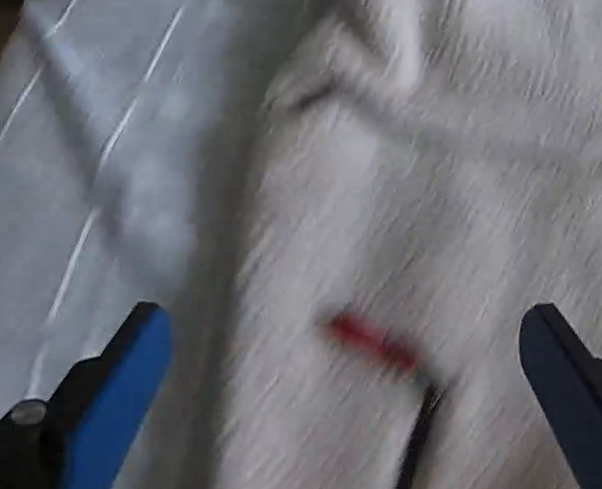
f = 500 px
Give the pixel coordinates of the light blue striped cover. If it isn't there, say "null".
column 140, row 9
